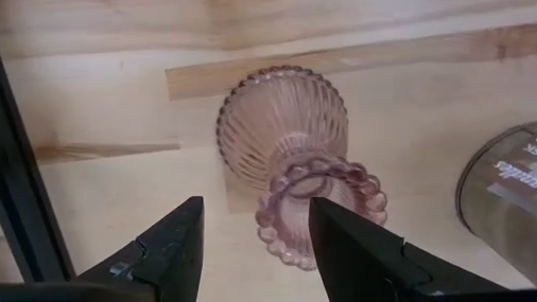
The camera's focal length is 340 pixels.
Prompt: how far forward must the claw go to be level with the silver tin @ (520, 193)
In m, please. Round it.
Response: 0.03 m.

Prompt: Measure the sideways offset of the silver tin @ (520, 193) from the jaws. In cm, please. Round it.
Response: Right 11 cm.

